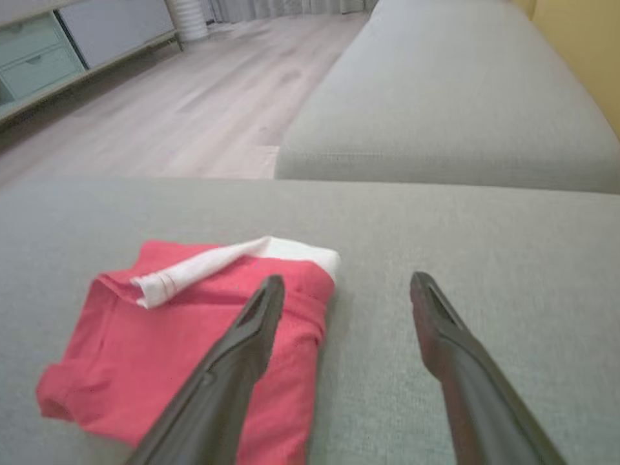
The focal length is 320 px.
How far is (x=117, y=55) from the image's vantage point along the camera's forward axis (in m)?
2.216

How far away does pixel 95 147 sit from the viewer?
157.0 centimetres

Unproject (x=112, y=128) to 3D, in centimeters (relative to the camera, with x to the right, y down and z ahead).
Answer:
(-98.1, -51.3, 171.4)

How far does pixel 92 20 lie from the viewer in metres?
2.030

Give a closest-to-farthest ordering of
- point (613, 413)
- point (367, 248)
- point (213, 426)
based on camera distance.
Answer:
1. point (213, 426)
2. point (613, 413)
3. point (367, 248)

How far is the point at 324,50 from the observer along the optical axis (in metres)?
2.205

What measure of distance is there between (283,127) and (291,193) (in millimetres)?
1111

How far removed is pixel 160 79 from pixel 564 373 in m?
2.604

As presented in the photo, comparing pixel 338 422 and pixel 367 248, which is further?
pixel 367 248

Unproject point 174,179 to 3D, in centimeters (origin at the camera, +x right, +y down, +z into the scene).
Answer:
(-18.2, -7.0, 45.6)

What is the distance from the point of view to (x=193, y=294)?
0.670ft

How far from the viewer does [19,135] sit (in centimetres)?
189.7

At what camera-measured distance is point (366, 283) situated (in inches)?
9.78

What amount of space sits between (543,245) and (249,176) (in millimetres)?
1012

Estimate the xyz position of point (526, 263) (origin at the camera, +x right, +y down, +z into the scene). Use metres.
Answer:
(0.176, 0.025, 0.240)

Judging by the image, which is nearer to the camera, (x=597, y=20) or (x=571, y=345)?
(x=571, y=345)

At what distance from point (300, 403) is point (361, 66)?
2.395 ft

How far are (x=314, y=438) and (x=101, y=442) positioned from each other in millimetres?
136

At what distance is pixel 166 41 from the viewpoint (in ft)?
9.482

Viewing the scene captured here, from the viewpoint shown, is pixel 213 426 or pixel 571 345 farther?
pixel 571 345

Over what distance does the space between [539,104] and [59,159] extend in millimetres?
1829

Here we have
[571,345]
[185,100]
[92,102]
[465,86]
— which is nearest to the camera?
[571,345]

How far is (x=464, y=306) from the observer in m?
0.218
